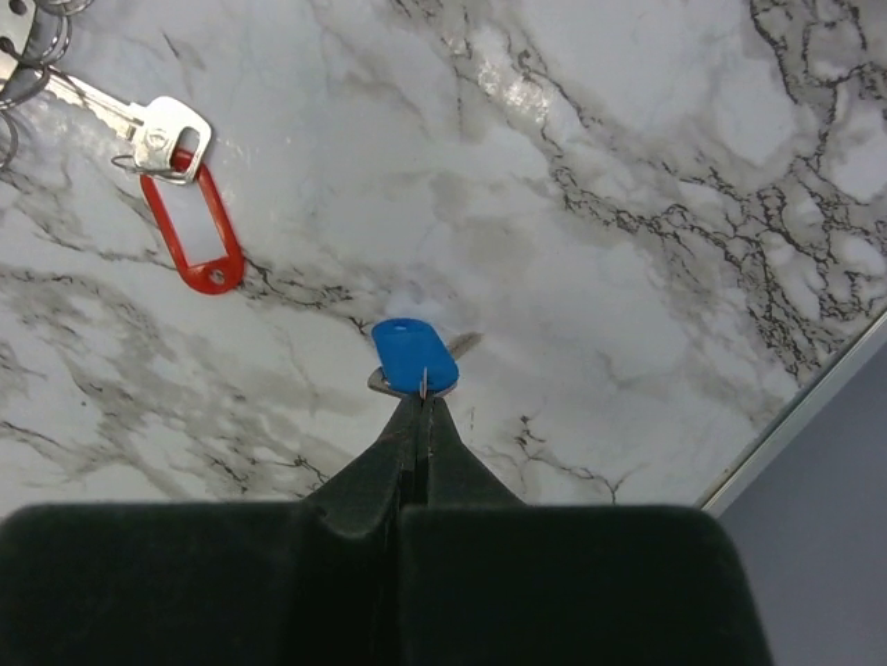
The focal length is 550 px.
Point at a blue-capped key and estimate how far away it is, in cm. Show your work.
Position in the image: (410, 347)
Endpoints: (382, 365), (446, 346)
Size in the image = √((446 - 382)² + (365 - 346)²) = 67 px
Real size ≈ 2.1 cm
Distance from the camera = focal length · real size / size in the image = 550 · 2.1 / 67 = 17.2 cm
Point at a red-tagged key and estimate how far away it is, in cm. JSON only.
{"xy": [216, 276], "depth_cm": 18.9}
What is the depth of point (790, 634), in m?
0.21
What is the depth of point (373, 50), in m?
0.16
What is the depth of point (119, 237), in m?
0.18
